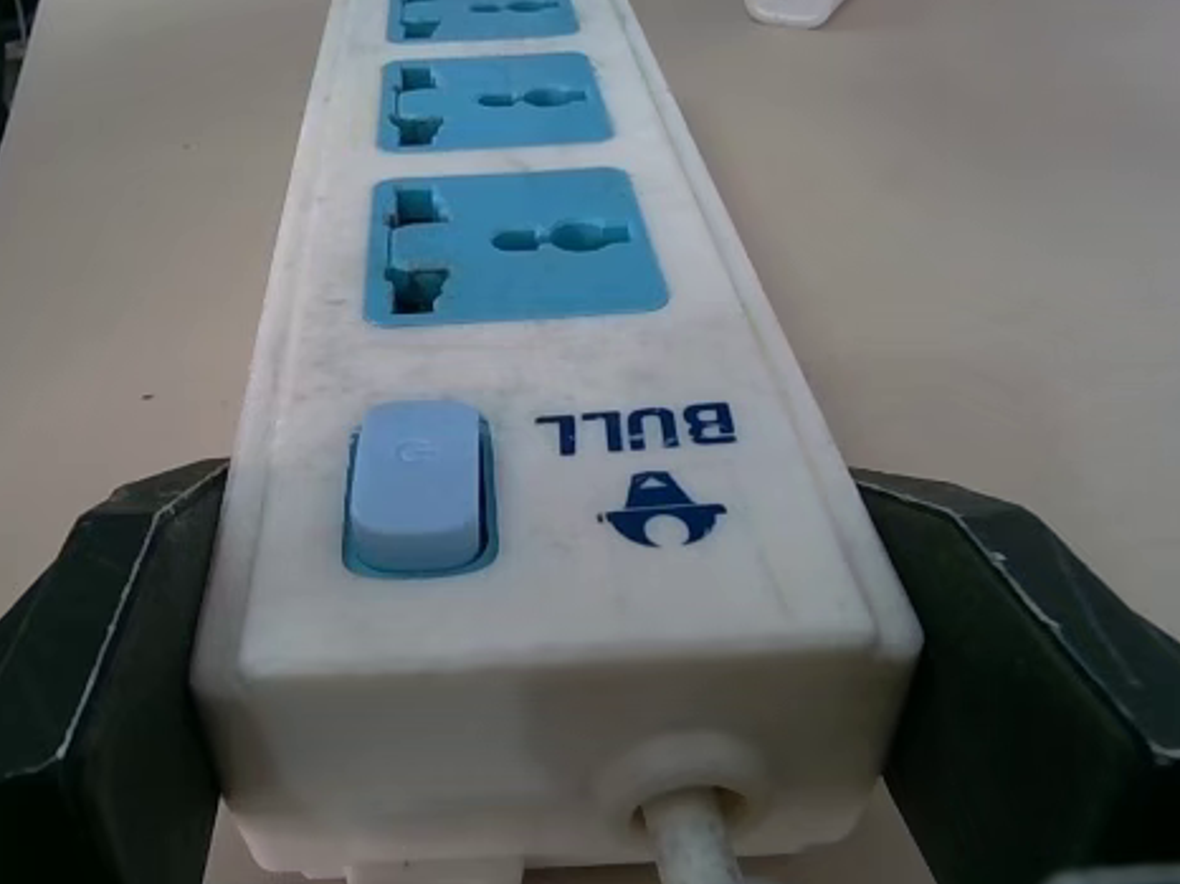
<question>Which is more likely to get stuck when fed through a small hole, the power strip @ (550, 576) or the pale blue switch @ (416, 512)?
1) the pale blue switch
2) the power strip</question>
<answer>2) the power strip</answer>
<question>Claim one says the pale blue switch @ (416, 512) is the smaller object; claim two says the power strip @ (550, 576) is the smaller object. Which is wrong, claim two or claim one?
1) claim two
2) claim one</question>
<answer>1) claim two</answer>
